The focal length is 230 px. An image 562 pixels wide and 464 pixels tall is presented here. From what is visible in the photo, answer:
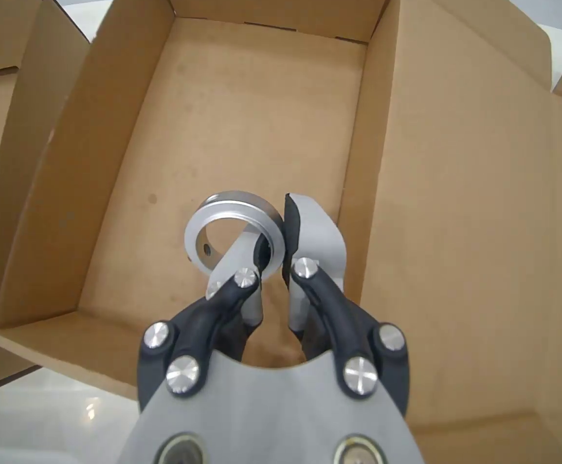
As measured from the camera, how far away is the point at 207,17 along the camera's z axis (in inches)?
8.29

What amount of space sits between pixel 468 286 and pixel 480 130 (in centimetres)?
11.1

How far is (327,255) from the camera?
9.5 cm

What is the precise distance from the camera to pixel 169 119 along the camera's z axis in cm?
20.5

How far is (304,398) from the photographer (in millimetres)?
56

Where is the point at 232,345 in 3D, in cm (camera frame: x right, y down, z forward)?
(-1.6, 3.9, 8.1)

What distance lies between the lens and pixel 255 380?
2.34 inches

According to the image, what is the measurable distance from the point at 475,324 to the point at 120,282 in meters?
0.265

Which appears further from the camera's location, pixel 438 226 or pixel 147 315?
pixel 147 315

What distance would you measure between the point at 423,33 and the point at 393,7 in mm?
35

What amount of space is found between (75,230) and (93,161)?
56 millimetres

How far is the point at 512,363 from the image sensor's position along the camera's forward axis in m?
0.160

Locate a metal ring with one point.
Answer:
(231,202)

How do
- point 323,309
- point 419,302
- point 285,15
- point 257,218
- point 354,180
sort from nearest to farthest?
point 323,309 → point 257,218 → point 419,302 → point 354,180 → point 285,15

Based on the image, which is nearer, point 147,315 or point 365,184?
point 365,184

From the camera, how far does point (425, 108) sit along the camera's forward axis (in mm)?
145

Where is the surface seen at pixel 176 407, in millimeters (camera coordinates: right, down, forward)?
(-24, 41, 54)

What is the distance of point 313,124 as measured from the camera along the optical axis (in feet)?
0.669
